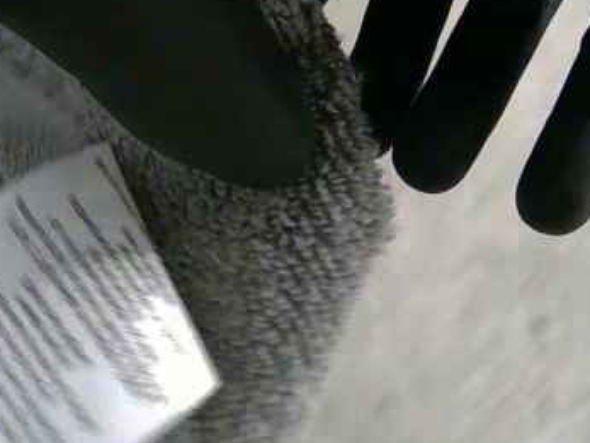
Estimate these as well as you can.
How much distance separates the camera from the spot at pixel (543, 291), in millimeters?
Approx. 658 millimeters
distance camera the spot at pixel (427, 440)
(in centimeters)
Approx. 58.2 centimeters
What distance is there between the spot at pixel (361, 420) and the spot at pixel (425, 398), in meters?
Approx. 0.066 meters
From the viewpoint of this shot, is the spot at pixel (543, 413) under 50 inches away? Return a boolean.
True
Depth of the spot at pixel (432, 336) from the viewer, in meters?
Approx. 0.604 meters
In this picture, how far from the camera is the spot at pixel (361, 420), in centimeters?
Approx. 56.4 centimeters
